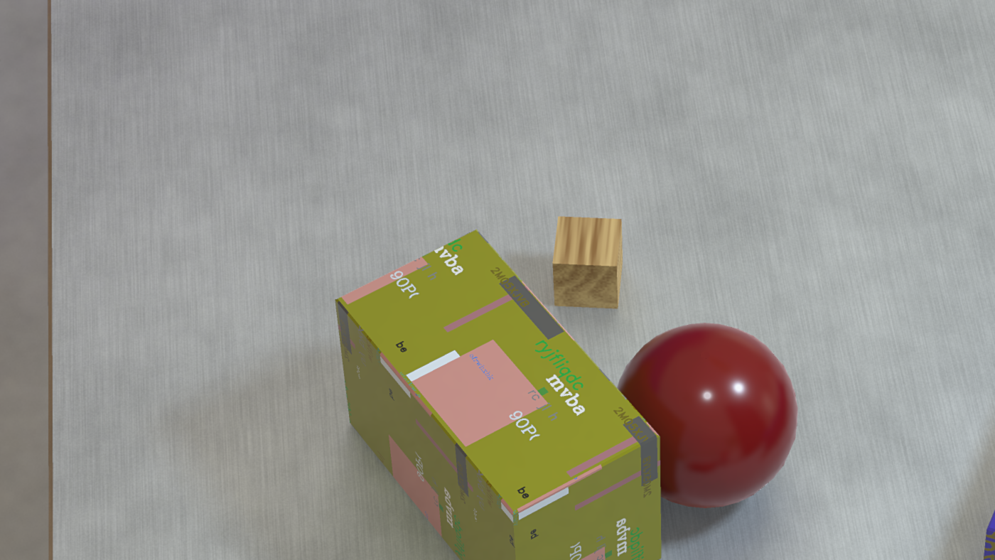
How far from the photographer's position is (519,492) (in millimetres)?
1224

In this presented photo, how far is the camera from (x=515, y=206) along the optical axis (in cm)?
142.3

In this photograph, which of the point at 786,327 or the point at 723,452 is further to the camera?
the point at 786,327

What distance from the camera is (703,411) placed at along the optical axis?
1.261 metres

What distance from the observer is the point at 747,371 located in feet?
4.163

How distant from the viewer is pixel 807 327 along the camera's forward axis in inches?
53.96

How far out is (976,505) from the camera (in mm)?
1306

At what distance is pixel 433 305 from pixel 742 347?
0.118 m

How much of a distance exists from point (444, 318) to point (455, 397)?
0.040m

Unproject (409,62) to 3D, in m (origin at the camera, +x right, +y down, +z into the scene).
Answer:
(-0.039, -0.096, 1.484)

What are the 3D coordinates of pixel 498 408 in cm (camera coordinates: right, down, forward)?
(0.0, 4.8, 125.1)

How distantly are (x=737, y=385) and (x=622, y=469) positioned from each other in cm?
5.9

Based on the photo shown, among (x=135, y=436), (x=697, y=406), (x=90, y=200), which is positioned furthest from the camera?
(x=90, y=200)

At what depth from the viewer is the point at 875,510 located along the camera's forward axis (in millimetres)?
1307

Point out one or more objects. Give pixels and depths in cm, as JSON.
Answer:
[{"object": "block", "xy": [588, 262], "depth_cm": 136.5}, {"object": "ball", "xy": [713, 411], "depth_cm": 126.1}]

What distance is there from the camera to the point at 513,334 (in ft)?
4.183

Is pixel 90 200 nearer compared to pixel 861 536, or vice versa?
pixel 861 536

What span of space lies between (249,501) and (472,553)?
0.099 metres
